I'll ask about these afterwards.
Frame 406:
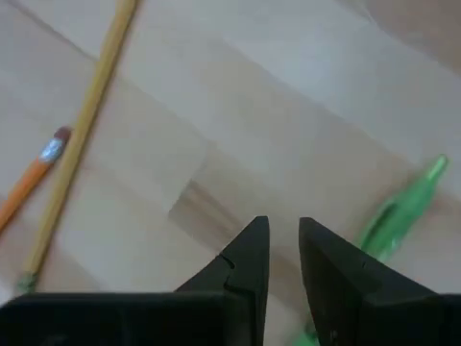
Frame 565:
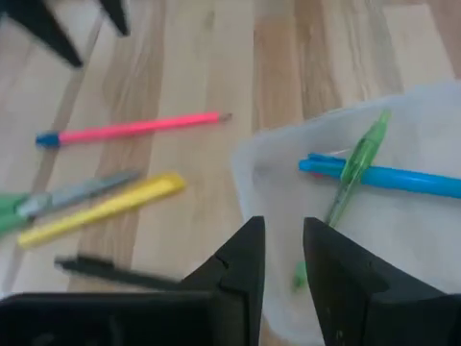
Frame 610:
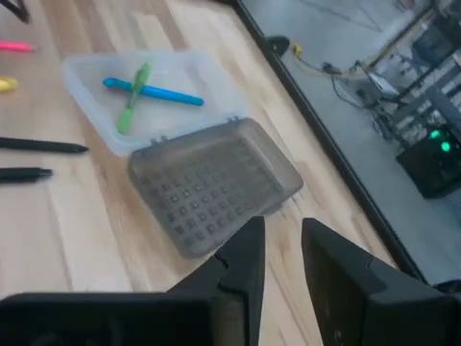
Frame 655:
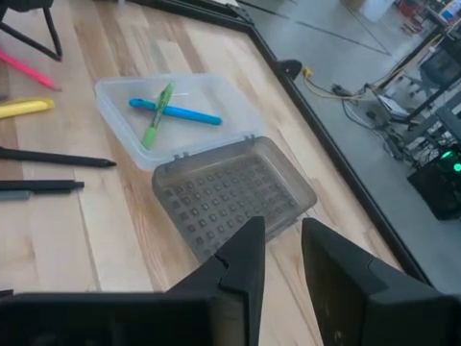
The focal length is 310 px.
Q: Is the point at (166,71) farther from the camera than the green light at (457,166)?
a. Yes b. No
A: b
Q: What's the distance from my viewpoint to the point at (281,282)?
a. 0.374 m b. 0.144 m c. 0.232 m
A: a
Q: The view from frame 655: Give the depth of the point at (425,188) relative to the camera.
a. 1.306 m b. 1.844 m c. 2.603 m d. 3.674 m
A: c
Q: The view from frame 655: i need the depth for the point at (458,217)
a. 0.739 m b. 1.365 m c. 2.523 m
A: c
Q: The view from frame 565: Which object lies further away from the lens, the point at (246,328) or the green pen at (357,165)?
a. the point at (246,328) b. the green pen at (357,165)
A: b
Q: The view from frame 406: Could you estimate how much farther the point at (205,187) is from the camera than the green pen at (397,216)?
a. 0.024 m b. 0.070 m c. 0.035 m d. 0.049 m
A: a
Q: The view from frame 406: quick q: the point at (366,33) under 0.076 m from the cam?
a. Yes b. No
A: b
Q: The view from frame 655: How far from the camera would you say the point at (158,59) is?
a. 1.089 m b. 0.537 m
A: b
